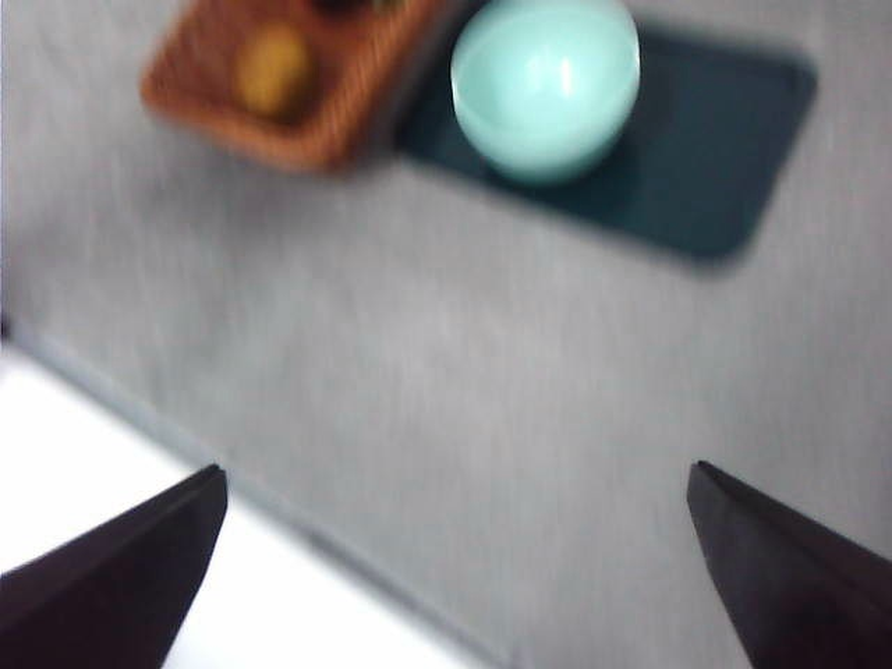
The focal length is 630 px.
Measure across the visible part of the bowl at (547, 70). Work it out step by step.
Physical size ≈ 11.7 cm
Opposite edges: (453, 91), (636, 91)
Size in pixels = 636 - 453 = 183 px
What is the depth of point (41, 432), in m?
0.47
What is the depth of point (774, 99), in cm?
42.6
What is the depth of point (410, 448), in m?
0.40
